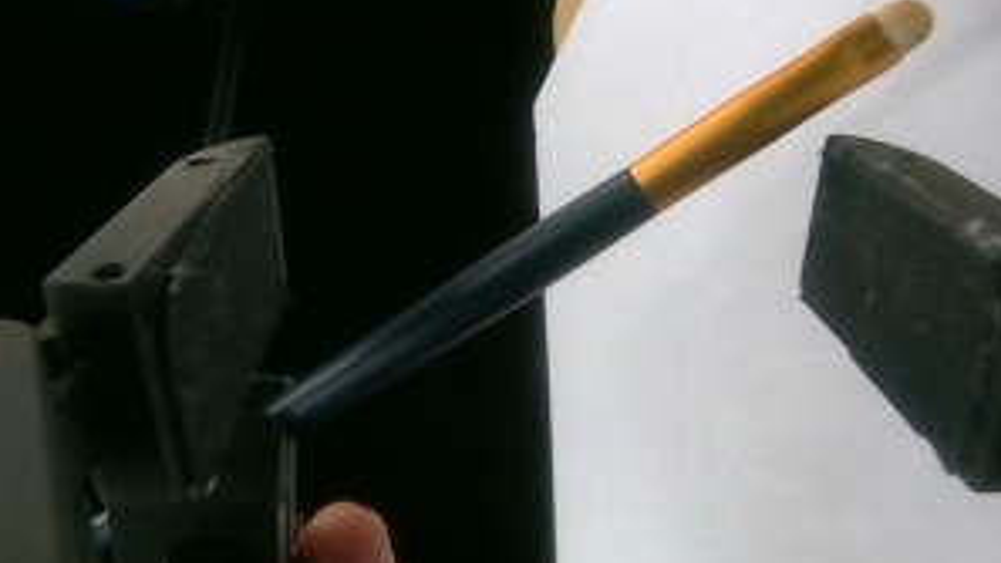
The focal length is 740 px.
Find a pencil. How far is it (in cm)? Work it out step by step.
Location: (881, 35)
Edge pixels: (282, 422), (925, 9)
Span in pixels = sqrt((925 - 282)**2 + (422 - 9)**2) = 764 px
Real span ~ 9.9 cm
Depth = focal length * real span / span in pixels = 740 * 9.9 / 764 = 9.6 cm
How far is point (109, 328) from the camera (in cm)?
6.7
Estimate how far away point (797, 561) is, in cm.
24.6
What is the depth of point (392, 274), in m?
1.279
